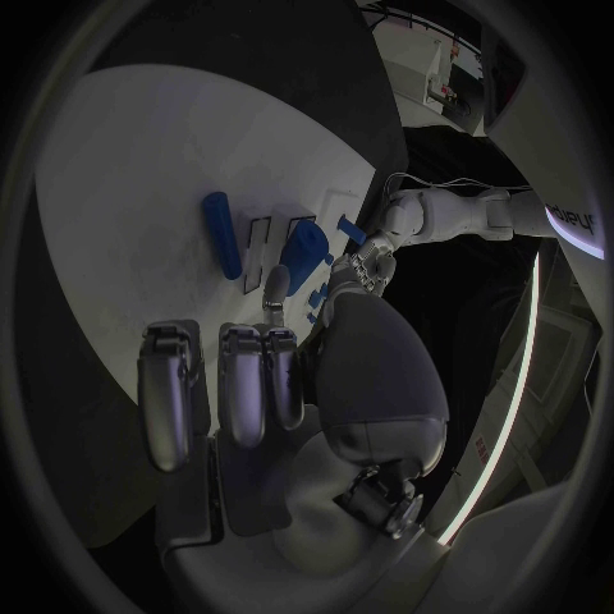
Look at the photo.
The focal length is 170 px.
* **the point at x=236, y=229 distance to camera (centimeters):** 11.8
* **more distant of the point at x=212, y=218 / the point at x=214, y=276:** point at x=214, y=276
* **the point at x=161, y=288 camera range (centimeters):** 8.9
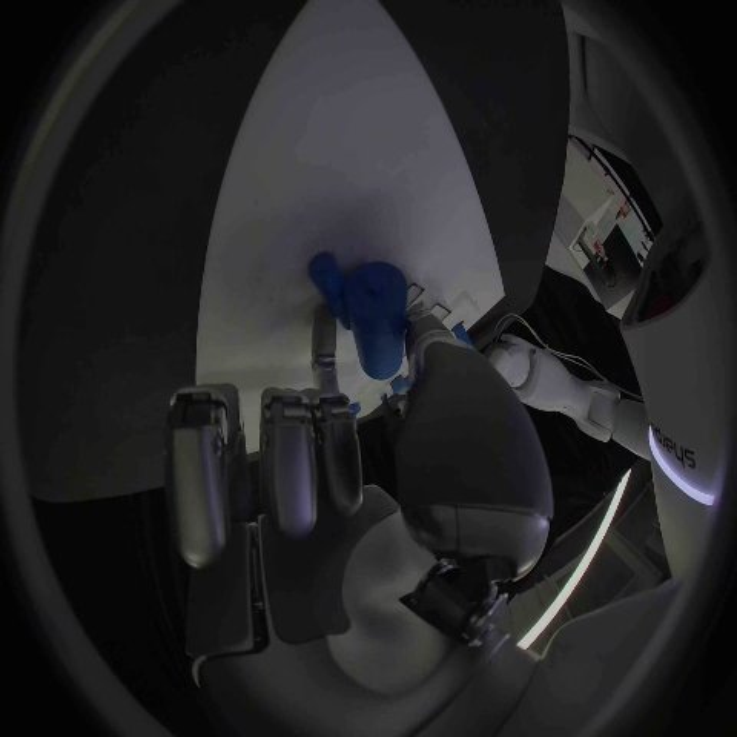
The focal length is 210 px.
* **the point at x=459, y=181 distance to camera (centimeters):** 9.4
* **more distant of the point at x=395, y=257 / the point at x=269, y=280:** point at x=395, y=257
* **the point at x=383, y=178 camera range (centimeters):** 7.7
